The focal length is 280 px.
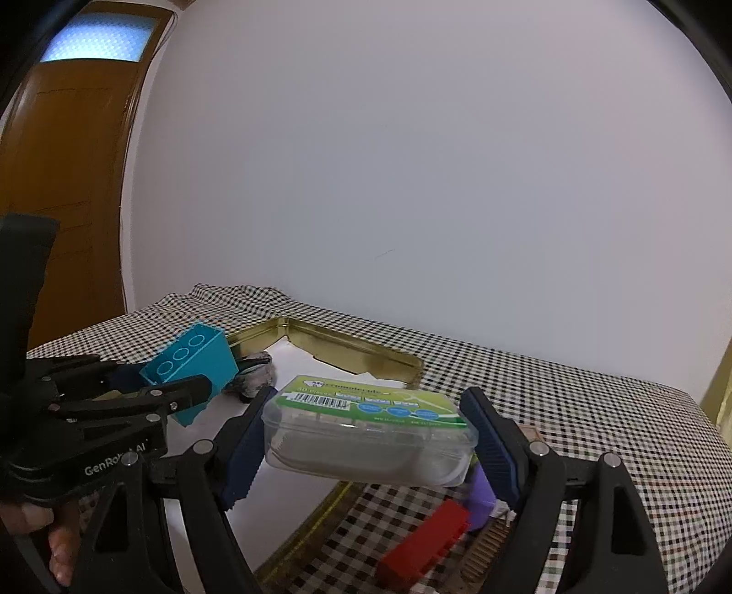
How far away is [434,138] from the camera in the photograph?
1.193ft

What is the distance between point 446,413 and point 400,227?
1.189 ft

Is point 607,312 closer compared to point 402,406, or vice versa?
point 402,406

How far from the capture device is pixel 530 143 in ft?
1.09

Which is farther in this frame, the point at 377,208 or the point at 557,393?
the point at 377,208

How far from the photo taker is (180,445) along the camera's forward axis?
0.17 meters

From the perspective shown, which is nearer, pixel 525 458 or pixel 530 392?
pixel 525 458

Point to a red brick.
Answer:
(423, 546)

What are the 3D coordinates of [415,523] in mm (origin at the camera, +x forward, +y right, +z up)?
(154, 32, -151)

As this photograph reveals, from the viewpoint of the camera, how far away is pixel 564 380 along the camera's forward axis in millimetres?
363

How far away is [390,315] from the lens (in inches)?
18.67

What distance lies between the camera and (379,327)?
491 mm

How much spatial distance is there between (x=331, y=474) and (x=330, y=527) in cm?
10.3

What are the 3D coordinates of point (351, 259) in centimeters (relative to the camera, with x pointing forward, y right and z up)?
(47.5, -3.1, 8.3)

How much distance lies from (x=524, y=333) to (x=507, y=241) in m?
0.16

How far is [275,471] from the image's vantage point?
0.18 meters

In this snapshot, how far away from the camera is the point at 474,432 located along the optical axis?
0.09 m

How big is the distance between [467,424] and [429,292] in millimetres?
362

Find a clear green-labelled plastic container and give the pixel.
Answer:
(368, 434)
